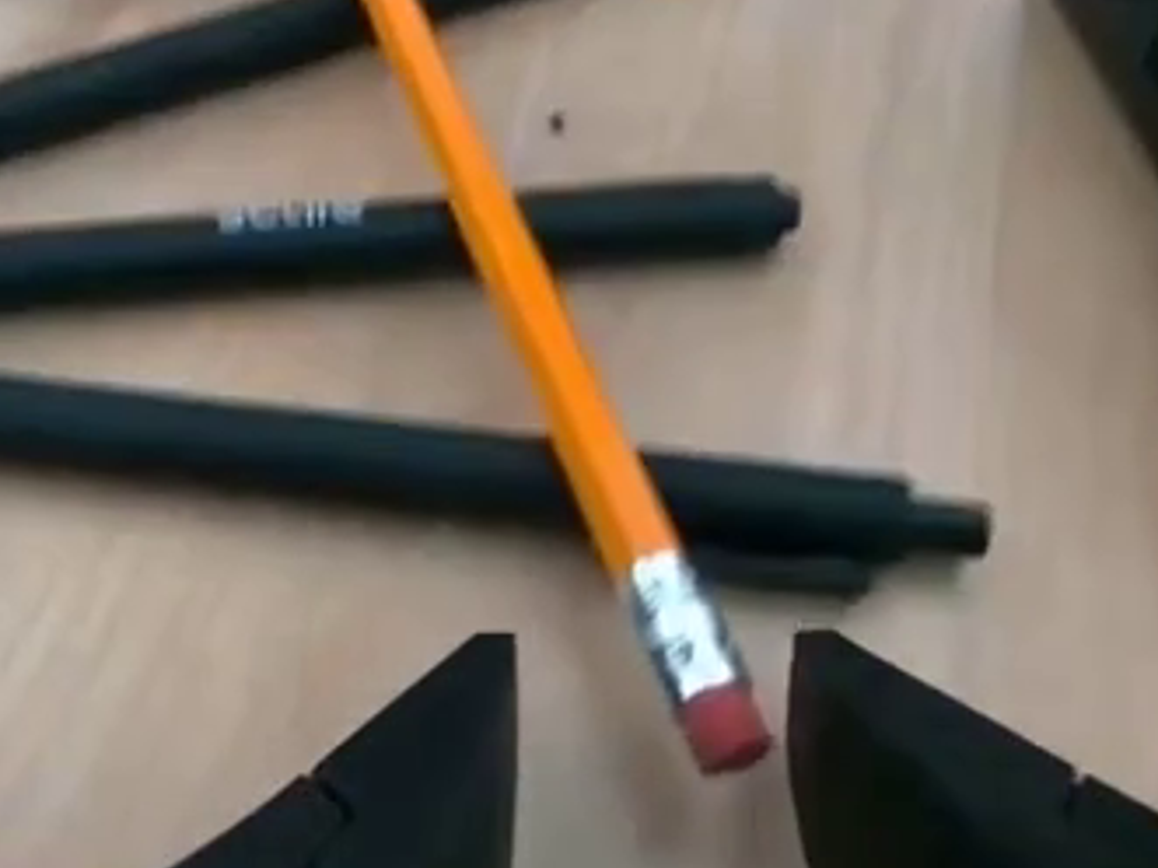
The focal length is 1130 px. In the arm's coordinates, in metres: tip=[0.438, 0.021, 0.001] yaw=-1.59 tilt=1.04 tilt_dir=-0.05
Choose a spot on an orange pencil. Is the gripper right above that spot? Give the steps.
Orange pencil: at (638, 544)
Going straight down, the gripper lands at: (647, 678)
Gap right in the picture ~ -0.001 m
Gap up in the picture ~ 0.009 m
Picture right, in the arm's axes = (cos(yaw), sin(yaw)) = (cos(-1.59), sin(-1.59)) = (-0.019, -1.000)
Picture up, in the arm's axes = (-sin(yaw), cos(yaw)) = (1.000, -0.019)
Move = gap right * picture right + gap up * picture up = -0.001 * (-0.019, -1.000) + 0.009 * (1.000, -0.019) = (0.009, 0.001) m
Goal = tip + move = (0.438, 0.021) + (0.009, 0.001) = (0.447, 0.022) m
Length of the move = sqrt(0.009**2 + 0.001**2) = 0.009 m
Lined up (within 0.02 m)? 0.009 < 0.02, so yes
